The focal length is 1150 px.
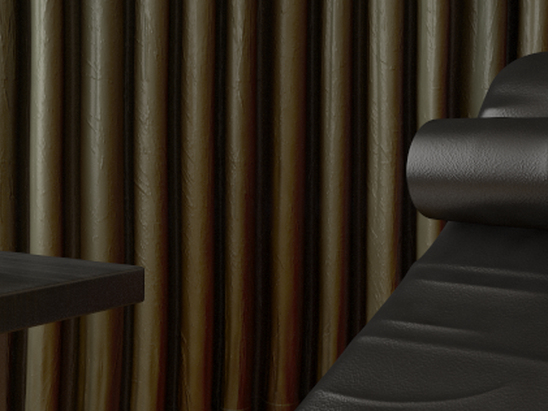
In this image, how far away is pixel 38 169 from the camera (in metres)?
2.16

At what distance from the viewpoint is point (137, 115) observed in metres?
2.20

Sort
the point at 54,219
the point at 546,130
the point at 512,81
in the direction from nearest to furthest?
the point at 546,130, the point at 512,81, the point at 54,219

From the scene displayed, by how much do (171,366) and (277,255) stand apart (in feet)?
1.00

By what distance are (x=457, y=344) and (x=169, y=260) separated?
1.06 m

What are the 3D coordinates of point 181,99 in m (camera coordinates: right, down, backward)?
(-0.18, -0.21, -2.24)

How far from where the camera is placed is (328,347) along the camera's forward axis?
2.36m

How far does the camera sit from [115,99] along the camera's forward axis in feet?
7.14

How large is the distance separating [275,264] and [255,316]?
13 cm

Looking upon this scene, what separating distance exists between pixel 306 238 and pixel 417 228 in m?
0.23

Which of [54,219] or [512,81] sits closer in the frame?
[512,81]

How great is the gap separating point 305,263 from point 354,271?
0.38ft

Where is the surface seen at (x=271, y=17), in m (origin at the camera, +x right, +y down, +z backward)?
(-0.01, -0.38, -2.29)

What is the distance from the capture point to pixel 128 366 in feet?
7.49

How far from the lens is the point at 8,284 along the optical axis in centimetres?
129

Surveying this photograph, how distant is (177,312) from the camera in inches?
91.0

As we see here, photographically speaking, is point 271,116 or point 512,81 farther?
point 271,116

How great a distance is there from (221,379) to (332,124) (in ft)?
1.81

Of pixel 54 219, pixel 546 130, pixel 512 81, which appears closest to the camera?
pixel 546 130

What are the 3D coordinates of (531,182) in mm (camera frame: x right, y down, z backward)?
(296, -27, -1334)

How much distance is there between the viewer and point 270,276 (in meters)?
2.34

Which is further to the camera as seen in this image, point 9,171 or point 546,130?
point 9,171

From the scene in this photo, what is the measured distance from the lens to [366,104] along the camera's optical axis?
234cm
